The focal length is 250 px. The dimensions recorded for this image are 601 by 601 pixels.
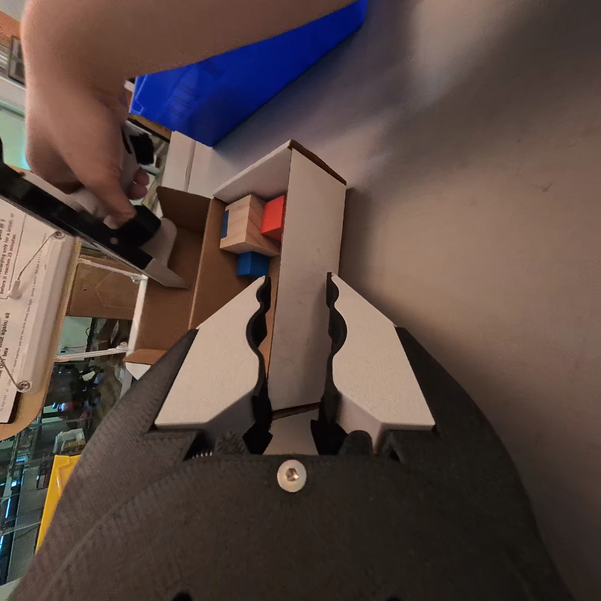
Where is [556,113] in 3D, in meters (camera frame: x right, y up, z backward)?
(0.108, 0.079, -0.107)

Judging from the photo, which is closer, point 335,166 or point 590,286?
point 590,286

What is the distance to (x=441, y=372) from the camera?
0.077 metres

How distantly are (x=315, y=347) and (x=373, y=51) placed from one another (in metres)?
0.218

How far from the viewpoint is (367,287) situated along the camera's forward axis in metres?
0.158

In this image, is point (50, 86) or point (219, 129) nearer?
point (50, 86)

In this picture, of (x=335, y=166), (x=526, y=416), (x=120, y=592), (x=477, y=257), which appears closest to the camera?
(x=120, y=592)

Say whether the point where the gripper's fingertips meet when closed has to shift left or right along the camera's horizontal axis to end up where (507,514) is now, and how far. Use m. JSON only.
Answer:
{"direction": "right", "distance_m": 0.040}

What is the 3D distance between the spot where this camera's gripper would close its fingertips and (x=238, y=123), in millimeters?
282

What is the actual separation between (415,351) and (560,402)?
0.062 metres

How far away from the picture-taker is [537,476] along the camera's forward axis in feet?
0.308

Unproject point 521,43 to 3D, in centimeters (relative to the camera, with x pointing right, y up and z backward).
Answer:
(10.5, 12.2, -12.0)

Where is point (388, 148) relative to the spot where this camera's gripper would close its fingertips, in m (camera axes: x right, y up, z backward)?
(0.058, 0.084, -0.010)

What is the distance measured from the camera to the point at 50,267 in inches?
12.43

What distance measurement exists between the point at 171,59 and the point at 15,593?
0.746 feet

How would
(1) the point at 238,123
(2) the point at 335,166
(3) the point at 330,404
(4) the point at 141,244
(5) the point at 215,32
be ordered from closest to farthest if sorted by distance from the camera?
(3) the point at 330,404, (5) the point at 215,32, (2) the point at 335,166, (4) the point at 141,244, (1) the point at 238,123

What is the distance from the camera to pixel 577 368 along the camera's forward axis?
91 mm

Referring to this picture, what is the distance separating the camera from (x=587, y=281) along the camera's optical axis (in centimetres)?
9.3

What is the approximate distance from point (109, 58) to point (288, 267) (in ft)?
0.532

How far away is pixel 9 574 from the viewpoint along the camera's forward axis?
7.358 feet

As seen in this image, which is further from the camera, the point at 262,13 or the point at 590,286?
the point at 262,13

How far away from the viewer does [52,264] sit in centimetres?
31.6

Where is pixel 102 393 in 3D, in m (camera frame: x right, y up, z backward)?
(-3.261, -1.539, -4.153)

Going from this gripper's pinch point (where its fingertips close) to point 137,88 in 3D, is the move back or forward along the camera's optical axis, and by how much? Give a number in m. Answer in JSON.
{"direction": "forward", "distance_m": 0.165}

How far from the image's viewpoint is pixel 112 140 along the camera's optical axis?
0.177m

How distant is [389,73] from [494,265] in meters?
0.152
